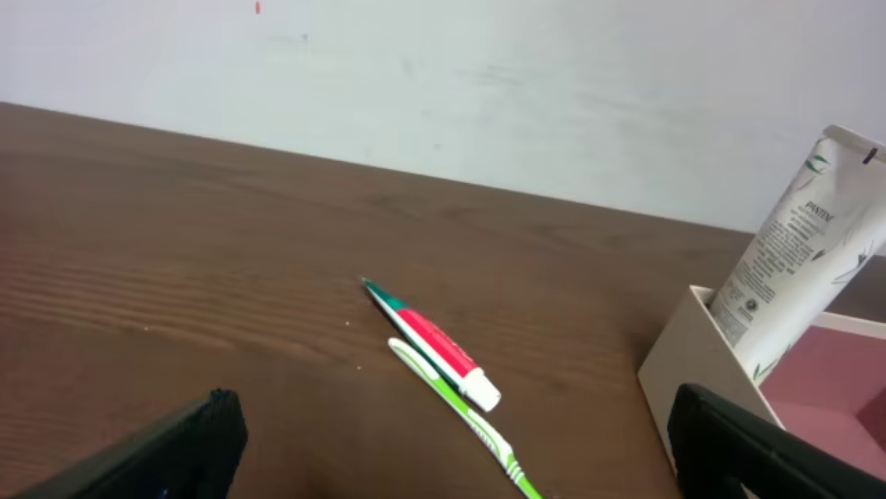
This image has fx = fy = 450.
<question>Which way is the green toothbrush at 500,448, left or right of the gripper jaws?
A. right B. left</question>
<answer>A</answer>
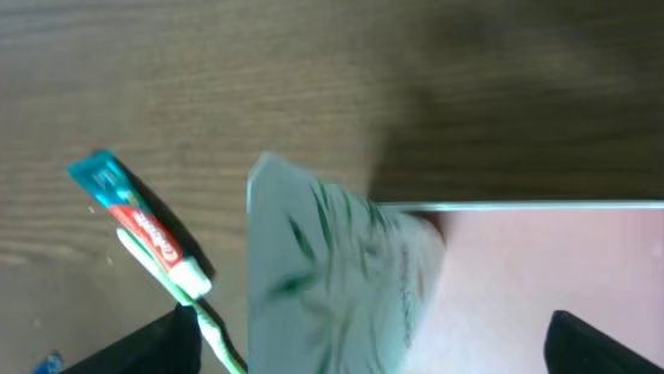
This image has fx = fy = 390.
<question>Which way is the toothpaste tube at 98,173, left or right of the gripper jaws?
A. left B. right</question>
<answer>A</answer>
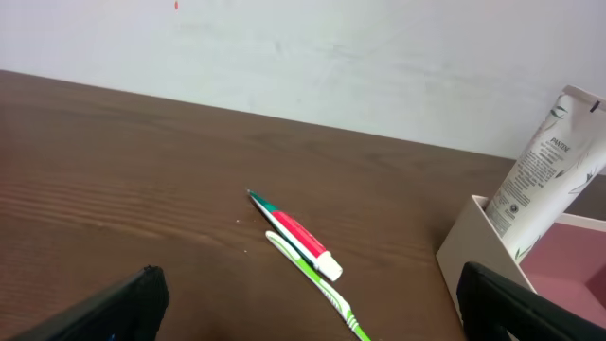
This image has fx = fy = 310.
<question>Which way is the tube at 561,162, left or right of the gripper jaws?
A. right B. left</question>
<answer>A</answer>
